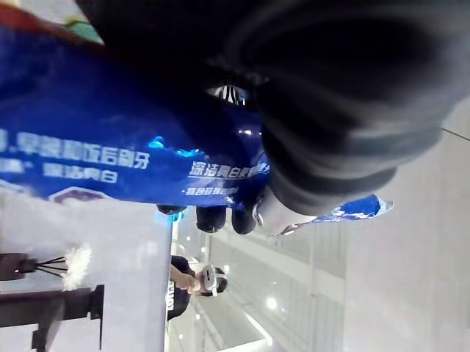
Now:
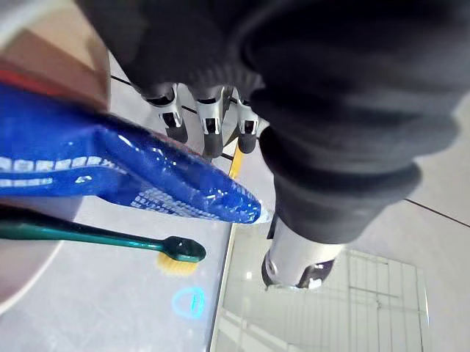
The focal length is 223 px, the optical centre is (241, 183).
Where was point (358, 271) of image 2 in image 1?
hidden
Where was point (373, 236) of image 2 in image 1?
hidden
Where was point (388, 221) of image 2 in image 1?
hidden
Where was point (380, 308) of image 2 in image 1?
hidden
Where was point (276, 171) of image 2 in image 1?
on the gripper
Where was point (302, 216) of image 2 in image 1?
on the gripper
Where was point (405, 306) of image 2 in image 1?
hidden
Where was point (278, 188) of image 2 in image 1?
on the gripper
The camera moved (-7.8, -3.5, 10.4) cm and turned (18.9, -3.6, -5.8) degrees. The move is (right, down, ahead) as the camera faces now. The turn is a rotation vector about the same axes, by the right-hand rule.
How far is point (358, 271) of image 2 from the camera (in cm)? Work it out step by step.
Match in image 1: hidden, so can't triangulate
Depth ≈ 49.8 cm
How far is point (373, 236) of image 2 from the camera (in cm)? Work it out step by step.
Match in image 1: hidden, so can't triangulate
Depth ≈ 52.3 cm
